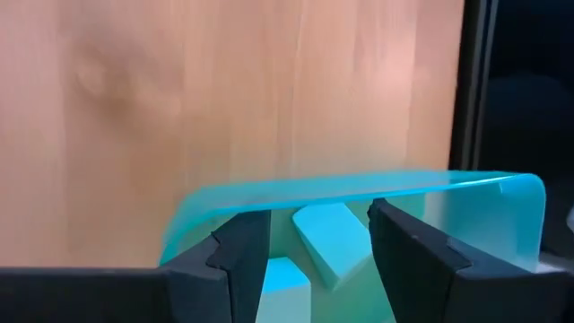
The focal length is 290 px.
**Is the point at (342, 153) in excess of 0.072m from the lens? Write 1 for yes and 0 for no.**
1

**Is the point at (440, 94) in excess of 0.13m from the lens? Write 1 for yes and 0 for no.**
1

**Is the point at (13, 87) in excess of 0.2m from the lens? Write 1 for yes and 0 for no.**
0

